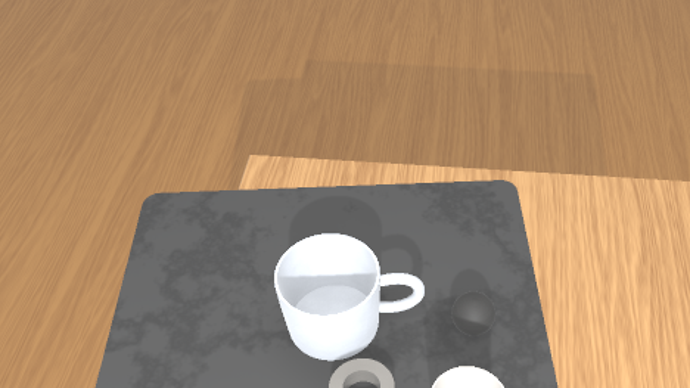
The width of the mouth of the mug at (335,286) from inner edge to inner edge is 3.4 inches.
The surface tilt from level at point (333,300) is 0°.
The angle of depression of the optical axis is 46°.
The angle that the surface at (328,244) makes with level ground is 88°.
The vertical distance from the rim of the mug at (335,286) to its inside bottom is 2.8 inches.
